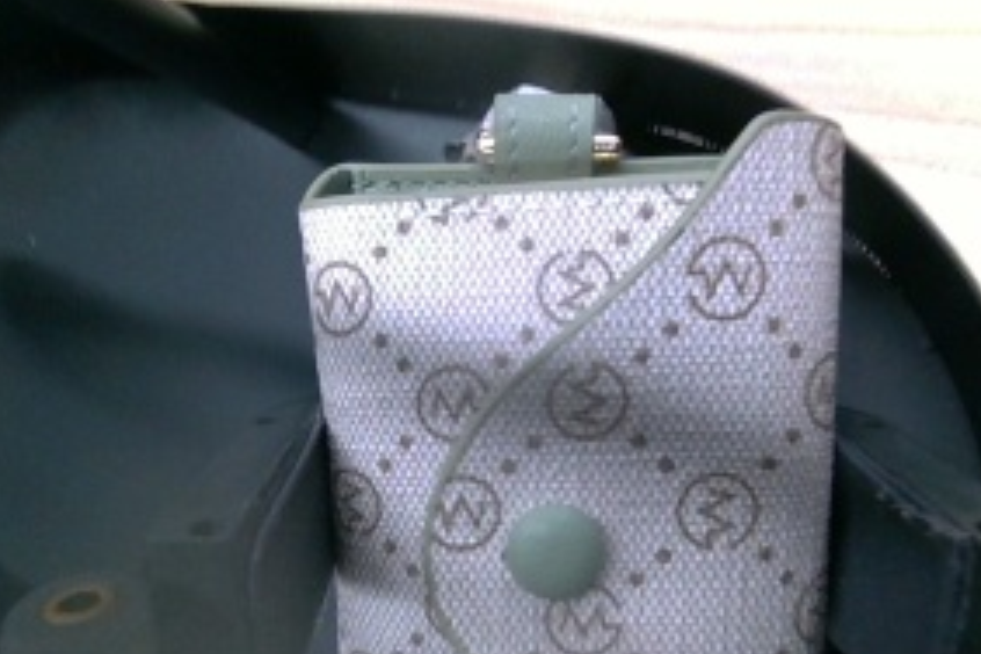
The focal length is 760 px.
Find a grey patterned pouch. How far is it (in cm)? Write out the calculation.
Position in the image: (575, 509)
Endpoints: (332, 459), (829, 459)
Size in the image = 829 - 332 = 497 px
Actual size ≈ 5.4 cm
Distance = focal length · actual size / size in the image = 760 · 5.4 / 497 = 8.3 cm
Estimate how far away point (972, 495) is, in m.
0.072
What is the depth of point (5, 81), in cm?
20.2
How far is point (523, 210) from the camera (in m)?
0.077
